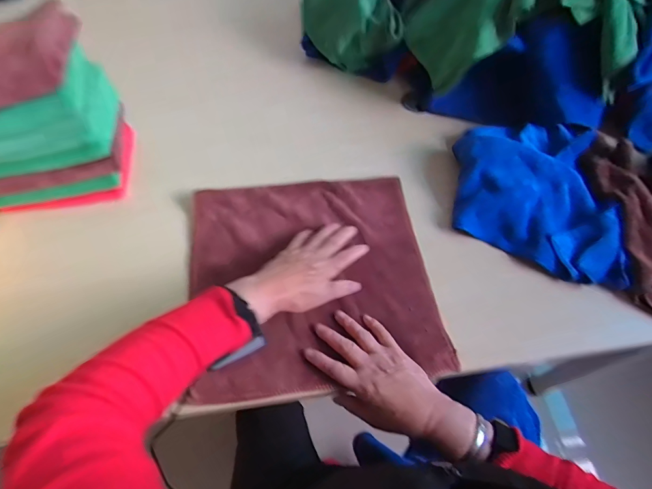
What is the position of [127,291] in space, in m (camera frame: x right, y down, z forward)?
(-0.346, 0.082, 0.663)

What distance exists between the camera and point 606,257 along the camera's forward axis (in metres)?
0.563

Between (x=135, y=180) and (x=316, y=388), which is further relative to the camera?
(x=135, y=180)

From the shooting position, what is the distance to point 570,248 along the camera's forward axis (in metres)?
0.559

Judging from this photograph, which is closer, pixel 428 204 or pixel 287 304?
pixel 287 304

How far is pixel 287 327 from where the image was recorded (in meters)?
0.481

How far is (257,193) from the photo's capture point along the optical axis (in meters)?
0.595

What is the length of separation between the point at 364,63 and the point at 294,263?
0.487 meters

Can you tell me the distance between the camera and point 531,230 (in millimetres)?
565

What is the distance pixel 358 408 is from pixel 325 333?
3.75 inches

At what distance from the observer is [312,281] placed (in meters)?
0.464

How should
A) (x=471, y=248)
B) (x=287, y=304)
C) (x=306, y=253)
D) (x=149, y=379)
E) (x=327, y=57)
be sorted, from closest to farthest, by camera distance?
(x=149, y=379), (x=287, y=304), (x=306, y=253), (x=471, y=248), (x=327, y=57)

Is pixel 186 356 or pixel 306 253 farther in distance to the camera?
pixel 306 253

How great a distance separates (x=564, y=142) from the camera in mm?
656

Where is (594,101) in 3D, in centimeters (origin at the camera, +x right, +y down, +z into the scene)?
(47.6, -25.4, 67.6)

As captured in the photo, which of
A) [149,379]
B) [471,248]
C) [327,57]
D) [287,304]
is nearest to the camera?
[149,379]

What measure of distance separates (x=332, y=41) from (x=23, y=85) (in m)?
0.522

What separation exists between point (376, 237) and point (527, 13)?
1.485ft

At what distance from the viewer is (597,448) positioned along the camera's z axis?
2.319 feet

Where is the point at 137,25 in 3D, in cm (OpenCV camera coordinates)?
(-56.2, -65.3, 113.4)

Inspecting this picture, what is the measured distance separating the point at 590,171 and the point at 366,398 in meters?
0.524

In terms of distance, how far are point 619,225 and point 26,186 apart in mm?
869

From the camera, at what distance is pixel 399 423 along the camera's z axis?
42.0 cm
